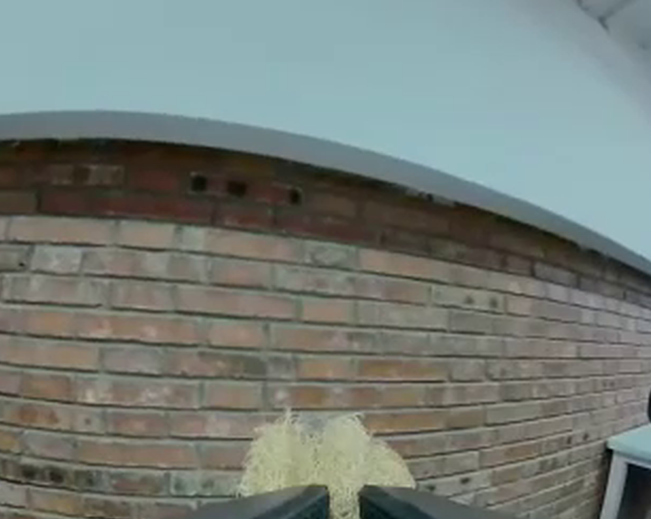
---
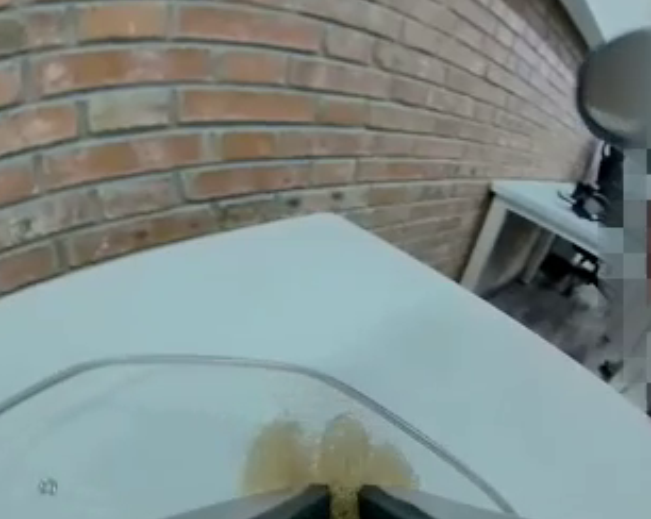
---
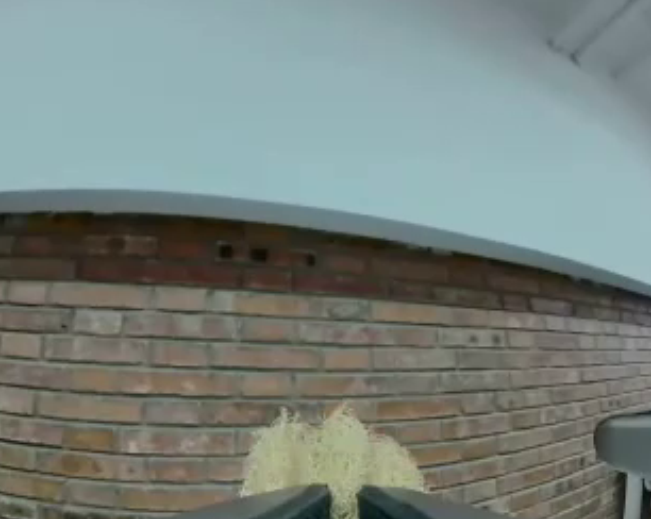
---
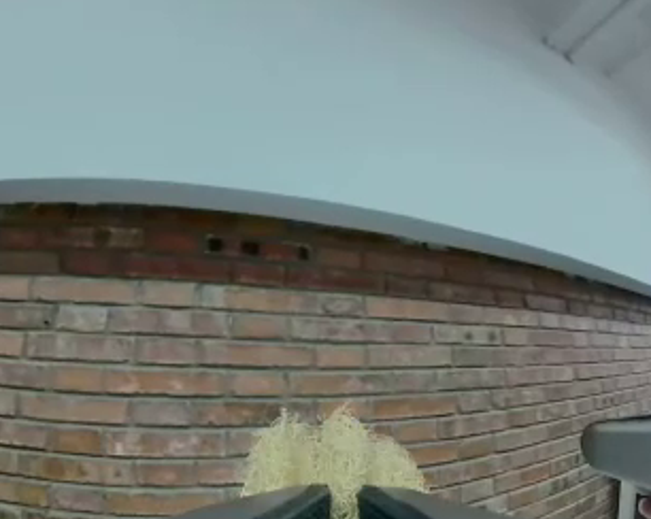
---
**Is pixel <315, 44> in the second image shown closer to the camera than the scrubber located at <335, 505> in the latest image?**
no

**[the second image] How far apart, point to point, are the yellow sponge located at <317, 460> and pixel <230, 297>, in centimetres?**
~23.1 centimetres

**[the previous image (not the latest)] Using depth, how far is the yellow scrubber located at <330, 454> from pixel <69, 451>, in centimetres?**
~69.4 centimetres

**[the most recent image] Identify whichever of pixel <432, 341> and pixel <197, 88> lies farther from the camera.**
pixel <432, 341>

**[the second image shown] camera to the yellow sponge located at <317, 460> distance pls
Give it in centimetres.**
~10.5 centimetres

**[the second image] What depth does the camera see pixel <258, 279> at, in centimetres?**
~34.4 centimetres

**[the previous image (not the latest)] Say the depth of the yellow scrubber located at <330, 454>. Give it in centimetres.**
~10.9 centimetres

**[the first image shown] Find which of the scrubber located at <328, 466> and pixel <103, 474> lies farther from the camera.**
pixel <103, 474>

